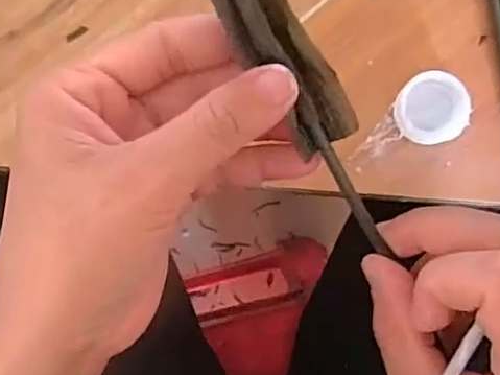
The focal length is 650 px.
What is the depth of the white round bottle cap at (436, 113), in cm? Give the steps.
Opposite edges: (392, 108), (471, 108)
Real span: about 3.7 cm
Span in the image = 471 - 392 = 79 px
Depth = focal length * real span / span in the image = 650 * 3.7 / 79 = 30.4 cm
